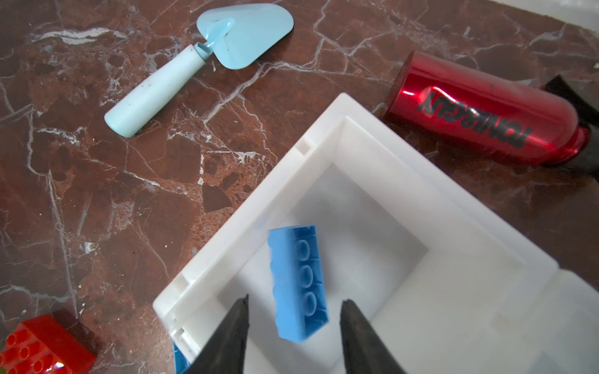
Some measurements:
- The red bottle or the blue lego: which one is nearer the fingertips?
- The blue lego.
